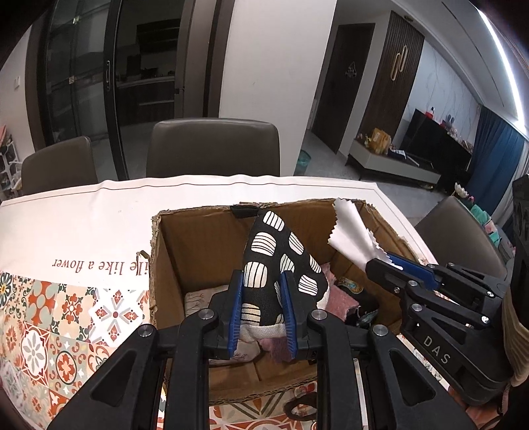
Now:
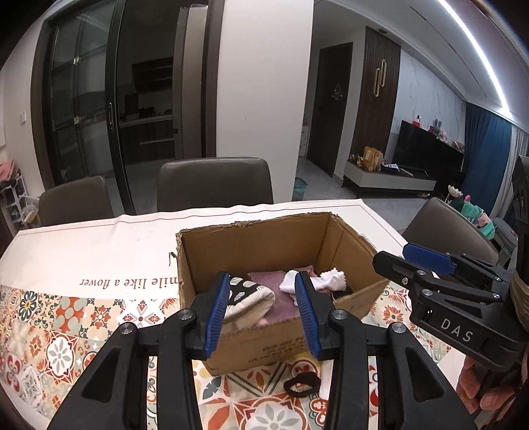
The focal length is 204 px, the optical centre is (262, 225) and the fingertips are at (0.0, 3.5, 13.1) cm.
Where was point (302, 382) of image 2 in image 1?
[305, 403]
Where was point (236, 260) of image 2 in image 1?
[236, 252]
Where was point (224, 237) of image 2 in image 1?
[222, 223]
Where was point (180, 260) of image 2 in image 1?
[157, 251]
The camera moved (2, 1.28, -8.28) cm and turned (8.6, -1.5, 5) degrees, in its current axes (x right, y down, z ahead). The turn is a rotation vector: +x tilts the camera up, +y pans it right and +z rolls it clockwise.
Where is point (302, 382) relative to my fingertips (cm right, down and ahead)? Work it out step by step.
In image 1: (305, 403)
Lens distortion: too large to triangulate
Estimated depth ≈ 21.8 cm
Right of the camera ≈ 5.6 cm
Down from the camera ≈ 22.0 cm
Offset = (right, down, depth) − fingertips = (5.6, 22.0, 21.8) − (0.0, 3.5, 13.1) = (5.6, 18.5, 8.7) cm
Would closing now pinch that exact spot? no
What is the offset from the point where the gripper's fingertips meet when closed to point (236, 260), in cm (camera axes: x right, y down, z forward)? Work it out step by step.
In image 1: (236, 252)
Lens distortion: small
Corrected for the turn = (236, 252) rotated by (-8.6, 1.5, -5) degrees = (245, 286)
Shift in y = 286 − 260 = 26 px
Pixels from centre = 286 − 225 = 61 px
Depth = (focal length × move down − pixels from centre × move ahead) ÷ shift = (204 × 1.28 − 61 × (-8.28)) ÷ 26 = (261.12 − (-505.08)) ÷ 26 = 766.2 ÷ 26 = 29.5 cm
Right of the camera ≈ -3.7 cm
Down from the camera ≈ 5.2 cm
Offset = (right, down, depth) − fingertips = (-3.7, 5.2, 29.5) − (0.0, 3.5, 13.1) = (-3.7, 1.7, 16.4) cm
Would closing now pinch that exact spot? no
